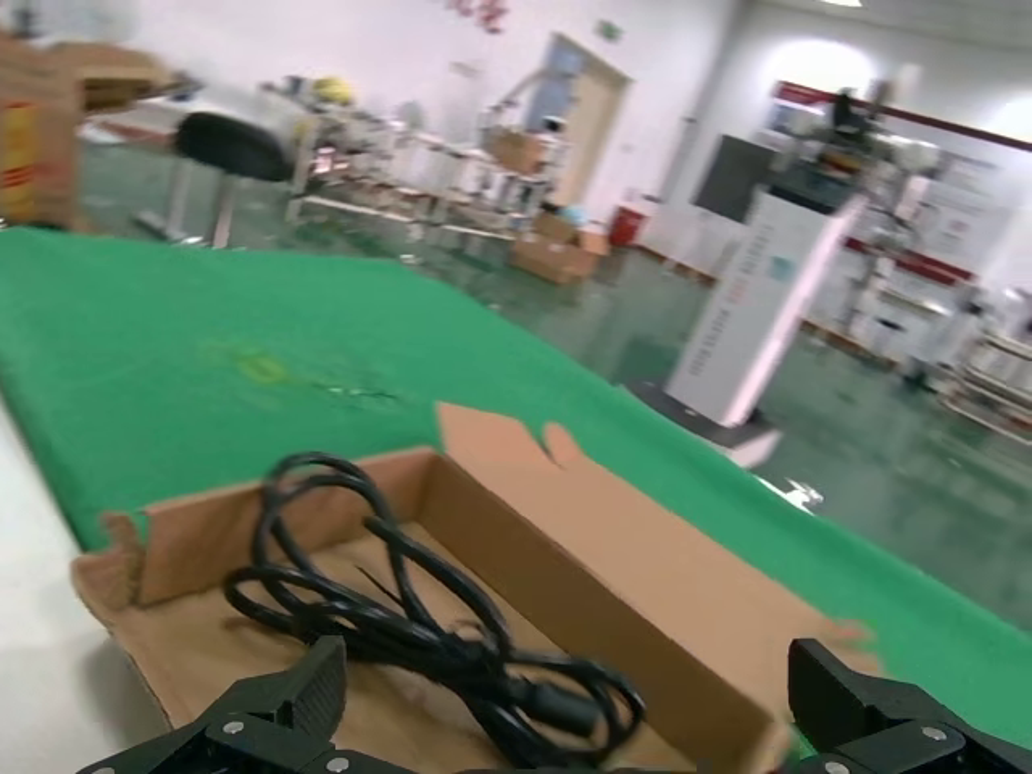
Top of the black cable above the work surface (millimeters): 61
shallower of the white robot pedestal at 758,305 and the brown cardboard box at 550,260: white robot pedestal
